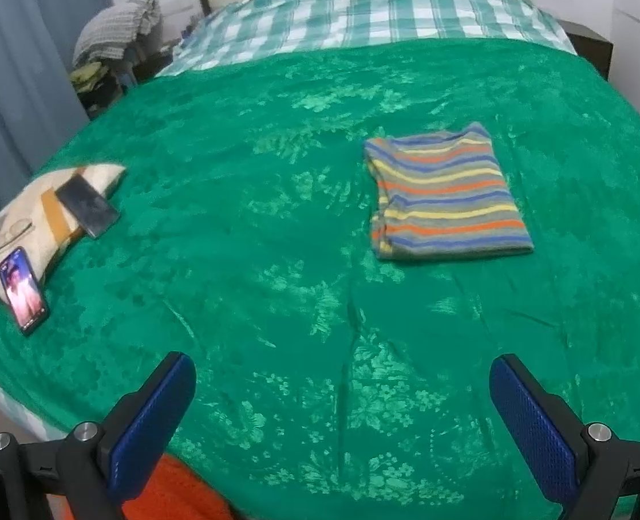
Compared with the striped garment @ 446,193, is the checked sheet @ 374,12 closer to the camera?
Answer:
No.
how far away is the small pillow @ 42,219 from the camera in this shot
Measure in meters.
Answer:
0.540 m.
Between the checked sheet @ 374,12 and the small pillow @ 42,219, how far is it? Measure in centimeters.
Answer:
132.7 cm.
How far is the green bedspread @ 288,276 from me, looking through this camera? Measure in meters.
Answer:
0.412 m.
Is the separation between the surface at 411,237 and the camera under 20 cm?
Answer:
No.
